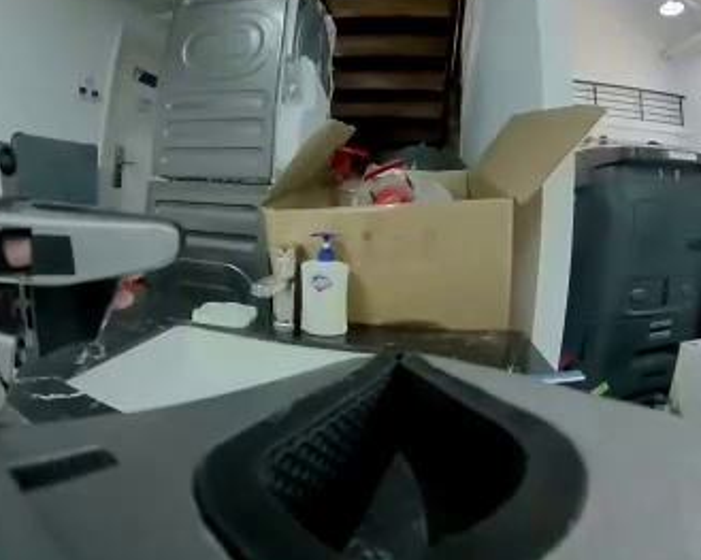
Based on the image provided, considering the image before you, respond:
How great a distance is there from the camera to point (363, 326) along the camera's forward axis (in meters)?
0.70

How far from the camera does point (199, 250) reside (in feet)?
3.42

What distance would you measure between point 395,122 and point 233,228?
75.48 inches

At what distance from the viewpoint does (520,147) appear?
690mm

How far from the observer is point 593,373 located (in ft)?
3.07

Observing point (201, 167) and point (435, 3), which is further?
point (435, 3)

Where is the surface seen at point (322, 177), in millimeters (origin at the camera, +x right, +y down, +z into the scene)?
(-99, -340, 1047)

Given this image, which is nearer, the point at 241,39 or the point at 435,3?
the point at 241,39

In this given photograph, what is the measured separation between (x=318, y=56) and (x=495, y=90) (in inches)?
31.67

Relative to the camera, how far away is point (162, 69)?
913 mm

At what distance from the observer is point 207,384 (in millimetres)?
471

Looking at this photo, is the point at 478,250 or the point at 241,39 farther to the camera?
the point at 241,39

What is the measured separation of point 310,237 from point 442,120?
81.53 inches

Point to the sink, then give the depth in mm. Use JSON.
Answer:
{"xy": [192, 367], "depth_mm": 514}

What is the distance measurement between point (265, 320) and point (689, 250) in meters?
1.34

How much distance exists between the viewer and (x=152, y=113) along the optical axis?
96.90 inches

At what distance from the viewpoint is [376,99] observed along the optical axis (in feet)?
7.27

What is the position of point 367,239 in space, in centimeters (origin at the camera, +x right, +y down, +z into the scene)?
(3.3, -7.9, 63.4)
